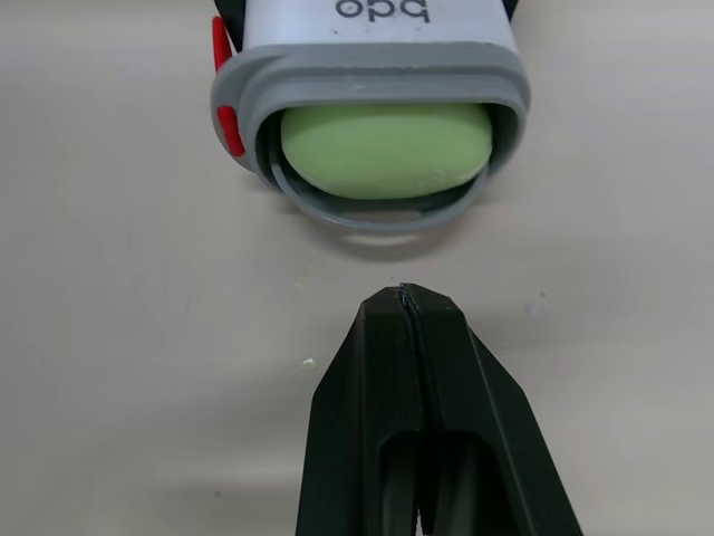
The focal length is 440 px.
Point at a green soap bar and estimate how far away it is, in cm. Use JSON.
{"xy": [358, 151], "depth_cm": 9.8}
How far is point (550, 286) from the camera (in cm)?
12.2
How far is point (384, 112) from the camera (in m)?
0.095
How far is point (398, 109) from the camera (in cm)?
9.4
